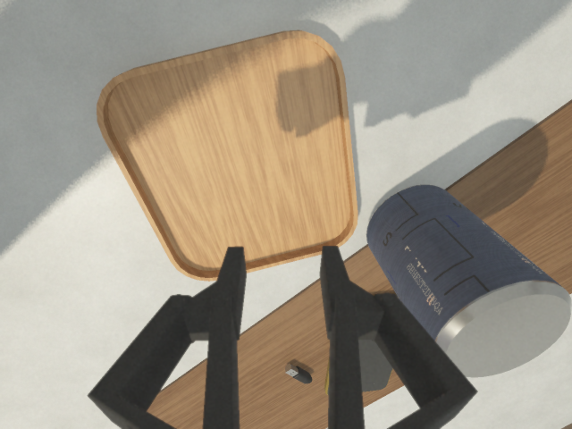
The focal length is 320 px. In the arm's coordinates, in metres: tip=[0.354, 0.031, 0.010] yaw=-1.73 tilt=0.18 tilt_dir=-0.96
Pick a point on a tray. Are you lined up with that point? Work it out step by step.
Tray: at (238, 151)
Going straight down, the gripper lands at: (265, 175)
Gap right in the image ≈ -0.017 m
Gap up in the image ≈ 0.018 m
Image right, in the arm's axes = (cos(yaw), sin(yaw)) = (cos(-1.73), sin(-1.73)) = (-0.159, -0.987)
Image up, in the arm's axes = (-sin(yaw), cos(yaw)) = (0.987, -0.159)
Move = gap right · image right + gap up · image up = -0.017 · (-0.159, -0.987) + 0.018 · (0.987, -0.159) = (0.020, 0.014) m
New position = tip + move = (0.354, 0.031) + (0.020, 0.014) = (0.374, 0.045) m
Distance to move = √(0.020² + 0.014²) = 0.024 m
Lined up (within 0.02 m)? 0.024 ≥ 0.02, so no
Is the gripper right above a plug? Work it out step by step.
Plug: at (298, 374)
Going straight down, the gripper lands at: (265, 175)
Gap right in the image ≈ 0.027 m
Gap up in the image ≈ -0.224 m
Image right, in the arm's axes = (cos(yaw), sin(yaw)) = (cos(-1.73), sin(-1.73)) = (-0.159, -0.987)
Image up, in the arm's axes = (-sin(yaw), cos(yaw)) = (0.987, -0.159)
Move = gap right · image right + gap up · image up = 0.027 · (-0.159, -0.987) + (-0.224) · (0.987, -0.159) = (-0.225, 0.009) m
New position = tip + move = (0.354, 0.031) + (-0.225, 0.009) = (0.129, 0.040) m
Distance to move = √((-0.225)² + 0.009²) = 0.225 m
Lined up (within 0.02 m)? 0.225 ≥ 0.02, so no
